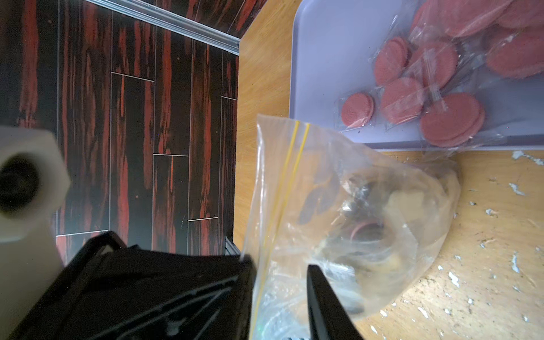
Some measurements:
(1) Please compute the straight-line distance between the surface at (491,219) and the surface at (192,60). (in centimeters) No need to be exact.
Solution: 85 centimeters
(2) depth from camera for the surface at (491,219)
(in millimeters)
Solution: 160 millimeters
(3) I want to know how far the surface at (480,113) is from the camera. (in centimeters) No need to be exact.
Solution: 16 centimeters
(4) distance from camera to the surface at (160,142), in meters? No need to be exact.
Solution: 0.67 meters
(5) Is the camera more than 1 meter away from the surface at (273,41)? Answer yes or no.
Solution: no
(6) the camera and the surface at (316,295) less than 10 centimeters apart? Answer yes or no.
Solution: yes
